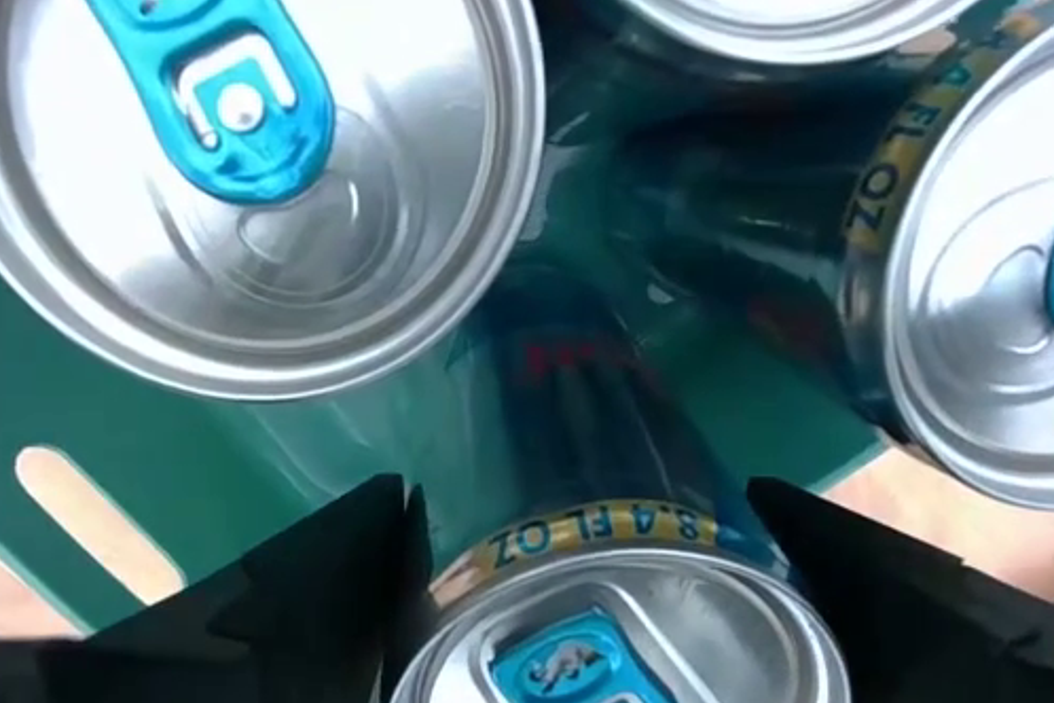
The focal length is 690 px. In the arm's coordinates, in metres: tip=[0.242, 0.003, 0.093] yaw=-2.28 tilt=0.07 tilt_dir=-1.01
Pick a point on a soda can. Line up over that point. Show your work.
Soda can: at (629, 583)
Going straight down, the gripper lands at: (578, 494)
Offset right in the image ≈ 0.001 m
Offset up in the image ≈ 0.008 m, after correcting for the viewing angle (in raw pixels, the point is below the landing spot)
Image right, in the arm's axes = (cos(yaw), sin(yaw)) = (cos(-2.28), sin(-2.28)) = (-0.651, -0.759)
Image up, in the arm's axes = (-sin(yaw), cos(yaw)) = (0.759, -0.651)
Move = offset right × image right + offset up × image up = 0.001 × (-0.651, -0.759) + 0.008 × (0.759, -0.651) = (0.005, -0.006) m
Goal = tip + move = (0.242, 0.003) + (0.005, -0.006) = (0.247, -0.003) m
Length of the move = √(0.005² + (-0.006)²) = 0.008 m
Lined up already (within 0.02 m)? 0.008 < 0.02, so yes
